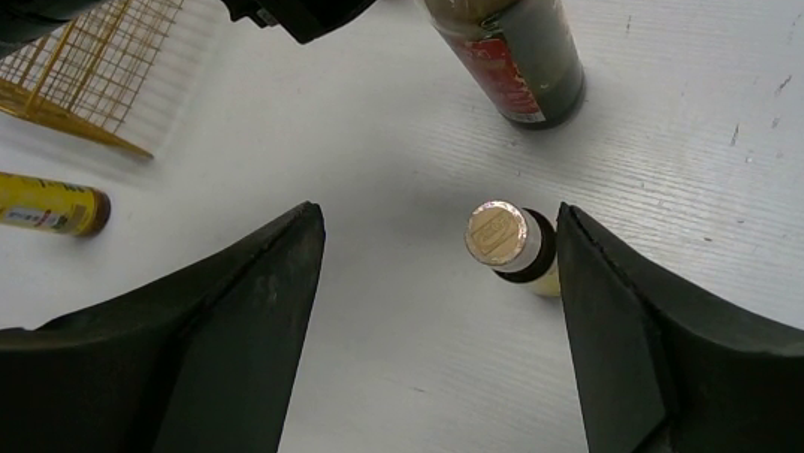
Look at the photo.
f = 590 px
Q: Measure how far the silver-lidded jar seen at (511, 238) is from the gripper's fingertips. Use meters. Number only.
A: 0.10
